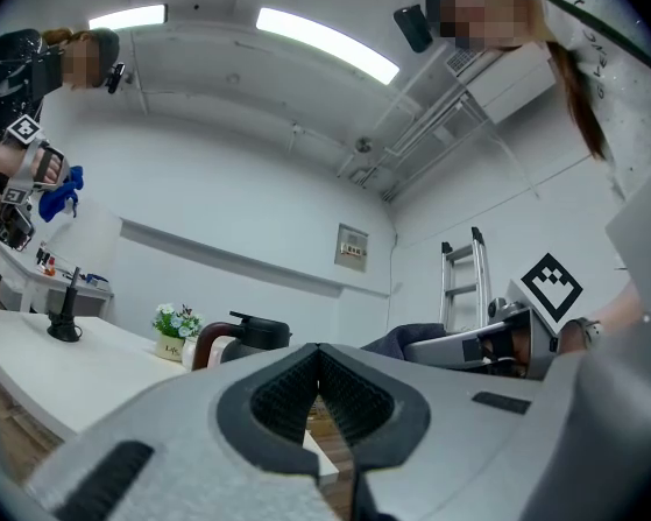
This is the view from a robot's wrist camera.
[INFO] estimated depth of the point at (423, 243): 82.3 inches
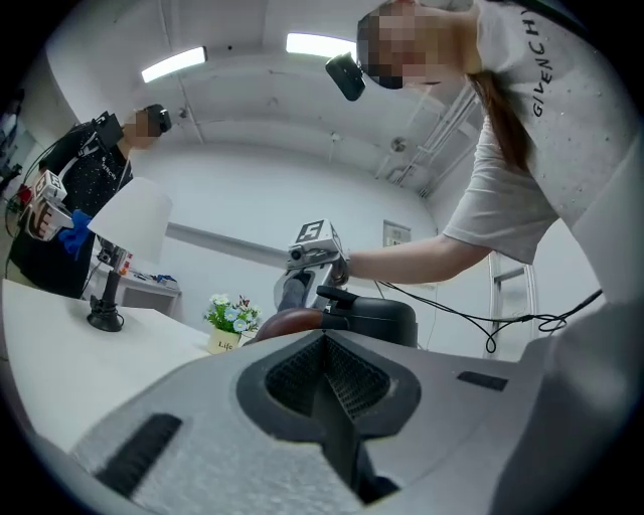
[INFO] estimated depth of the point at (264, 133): 73.7 inches
